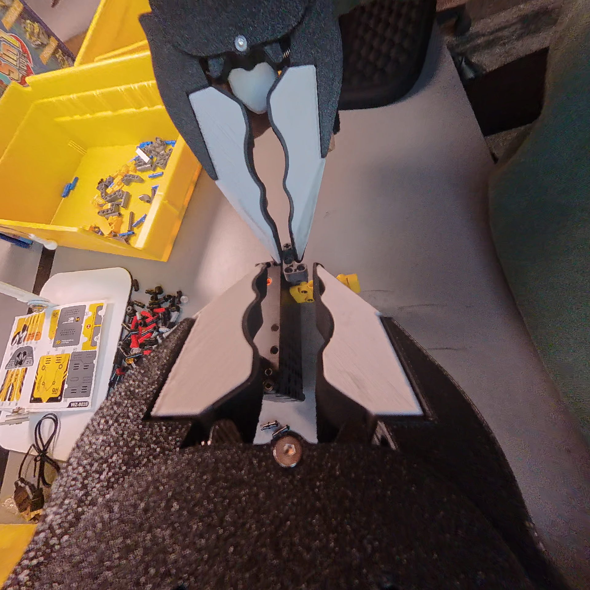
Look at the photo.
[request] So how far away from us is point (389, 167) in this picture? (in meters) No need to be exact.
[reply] Looks like 0.26 meters.
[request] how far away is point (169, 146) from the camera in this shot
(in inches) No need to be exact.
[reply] The depth is 15 inches.
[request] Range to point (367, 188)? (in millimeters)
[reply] 261 millimeters, roughly.
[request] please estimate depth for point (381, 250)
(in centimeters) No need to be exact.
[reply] Around 24 centimeters.
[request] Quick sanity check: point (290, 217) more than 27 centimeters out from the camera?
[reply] no
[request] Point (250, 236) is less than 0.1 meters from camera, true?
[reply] no
